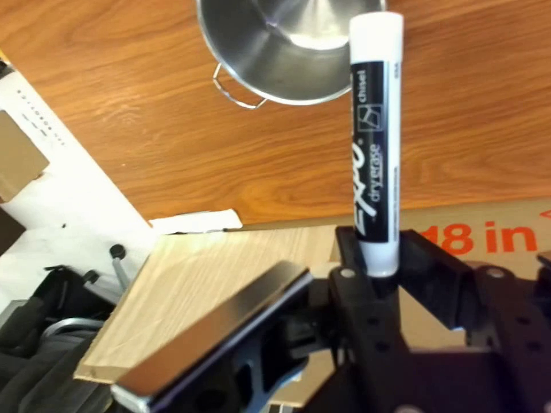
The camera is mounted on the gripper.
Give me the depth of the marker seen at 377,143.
About 13.6 centimetres.
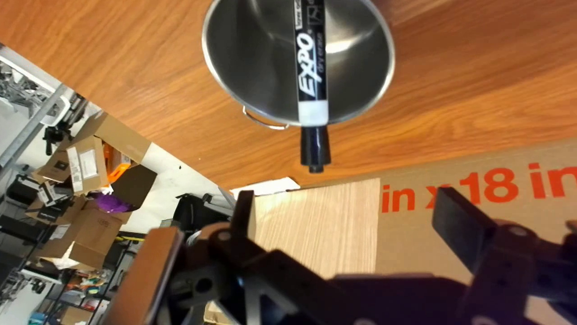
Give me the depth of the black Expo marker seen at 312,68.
About 18.1 centimetres.
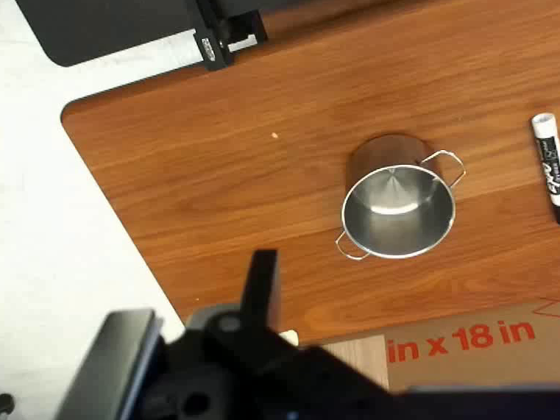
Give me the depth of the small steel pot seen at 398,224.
About 52.3 centimetres.
